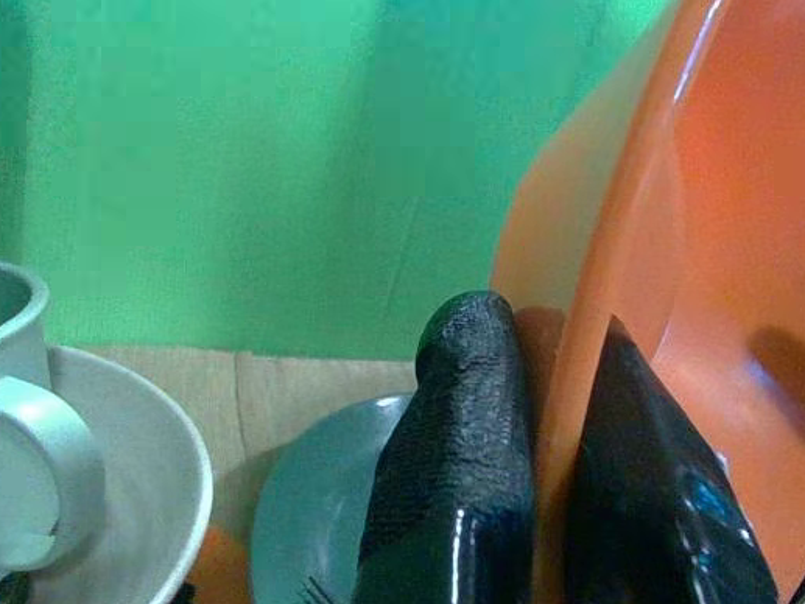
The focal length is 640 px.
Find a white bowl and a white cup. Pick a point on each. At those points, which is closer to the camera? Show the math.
White bowl: at (106, 593), depth ≈ 20.4 cm
White cup: at (41, 469), depth ≈ 17.1 cm
Compare the depths: 17.1 < 20.4
Answer: white cup
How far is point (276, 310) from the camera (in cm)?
40.0
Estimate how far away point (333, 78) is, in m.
0.35
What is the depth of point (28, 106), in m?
0.30
